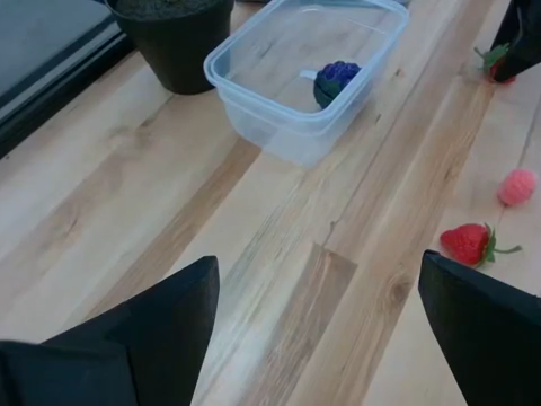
Prompt: Which sideways direction should the gripper take to stay clear of the black plant pot at x=175, y=41?
Response: right

Prompt: Would the small strawberry at x=468, y=241 need to be nudged right or left to be horizontally centred in the image?
Response: left

Prompt: Should the black plant pot at x=175, y=41 go down or up in the frame in order to reach the small strawberry at x=468, y=241?
Response: down

